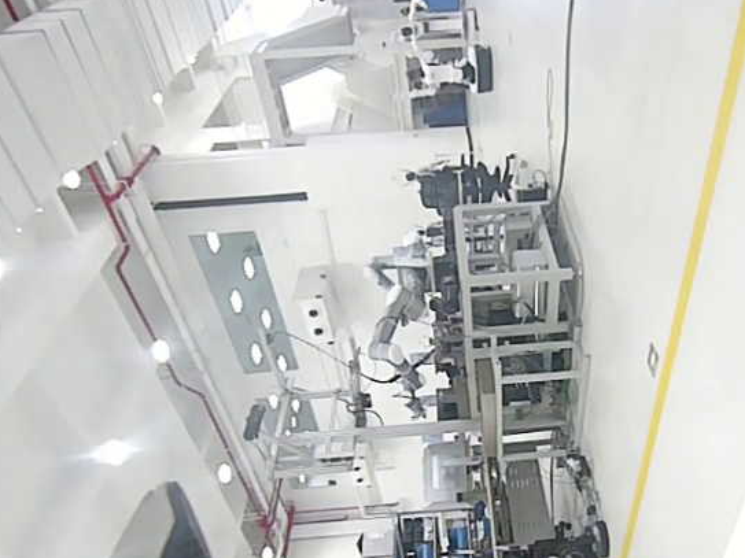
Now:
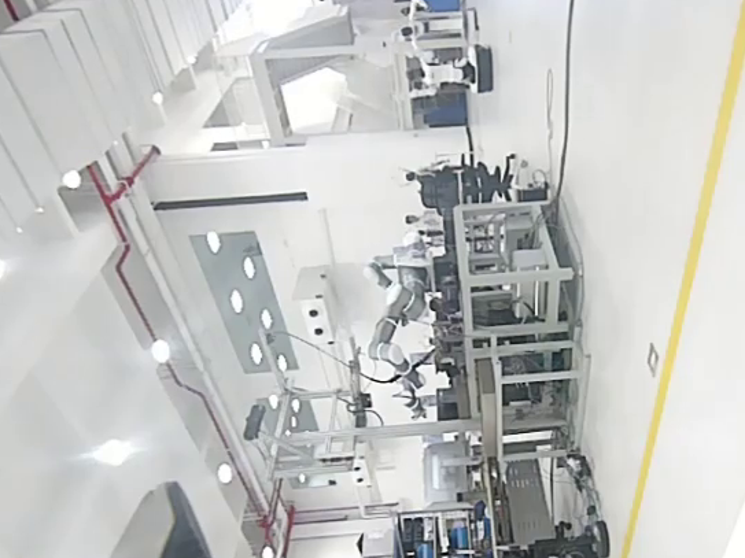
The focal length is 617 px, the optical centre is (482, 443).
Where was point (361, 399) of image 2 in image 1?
[361, 399]
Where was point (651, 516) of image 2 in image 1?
[651, 516]
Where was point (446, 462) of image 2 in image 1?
[446, 462]
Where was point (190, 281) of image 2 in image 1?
[189, 282]
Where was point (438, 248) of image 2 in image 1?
[438, 248]
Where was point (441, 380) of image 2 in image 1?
[440, 380]
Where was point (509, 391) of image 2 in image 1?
[509, 391]
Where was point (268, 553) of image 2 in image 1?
[267, 553]
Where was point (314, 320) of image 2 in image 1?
[314, 320]
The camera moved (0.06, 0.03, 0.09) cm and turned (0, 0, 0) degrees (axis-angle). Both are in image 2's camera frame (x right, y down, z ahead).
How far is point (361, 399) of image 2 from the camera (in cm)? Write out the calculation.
Same point in image 1: (361, 399)
Lens distortion: small
With the camera's turn undone = (361, 399) rotated by (0, 0, 0) degrees = (361, 399)
Parallax in x = 361 − 361 = 0 px, too small to triangulate
Depth by eye ≈ 497.9 cm
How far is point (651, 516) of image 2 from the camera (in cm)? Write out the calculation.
Same point in image 1: (651, 516)
Lens distortion: small
With the camera's turn undone = (651, 516) rotated by (0, 0, 0) degrees = (651, 516)
Parallax in x = 651 − 651 = 0 px, too small to triangulate
Depth by eye ≈ 301.9 cm
